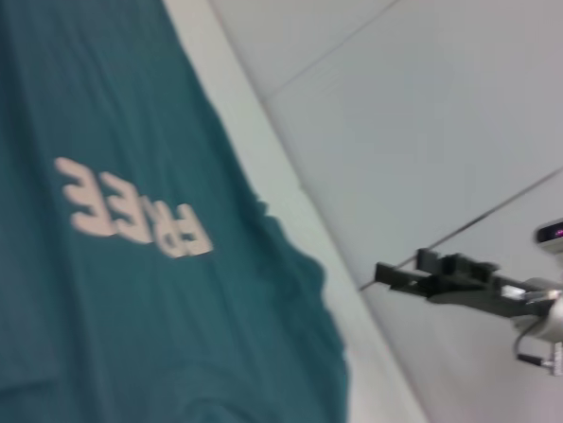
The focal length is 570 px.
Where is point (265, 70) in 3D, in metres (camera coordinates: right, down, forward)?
(-0.029, -0.255, 1.042)

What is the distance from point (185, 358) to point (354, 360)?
13.78 inches

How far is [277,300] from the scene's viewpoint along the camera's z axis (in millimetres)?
536

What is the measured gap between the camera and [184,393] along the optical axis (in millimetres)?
337

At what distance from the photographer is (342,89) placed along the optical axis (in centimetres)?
97.4

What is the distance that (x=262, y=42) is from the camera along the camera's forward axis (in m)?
1.05

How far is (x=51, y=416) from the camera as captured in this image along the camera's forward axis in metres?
0.25

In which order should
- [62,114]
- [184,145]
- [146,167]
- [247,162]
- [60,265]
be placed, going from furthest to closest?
[247,162]
[184,145]
[146,167]
[62,114]
[60,265]

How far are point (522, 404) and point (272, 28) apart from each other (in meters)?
0.73

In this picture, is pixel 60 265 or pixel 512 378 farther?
pixel 512 378

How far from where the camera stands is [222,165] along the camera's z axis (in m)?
0.62

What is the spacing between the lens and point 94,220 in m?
0.35

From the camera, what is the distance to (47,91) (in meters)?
0.39

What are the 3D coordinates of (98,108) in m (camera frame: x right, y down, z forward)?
(-0.140, -0.079, 0.445)

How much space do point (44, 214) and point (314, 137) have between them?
0.71 metres

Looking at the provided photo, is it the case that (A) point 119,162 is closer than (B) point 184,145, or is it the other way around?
(A) point 119,162

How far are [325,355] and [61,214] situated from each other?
0.995 ft

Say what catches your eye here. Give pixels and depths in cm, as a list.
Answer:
- shirt (94, 295): 31.6 cm
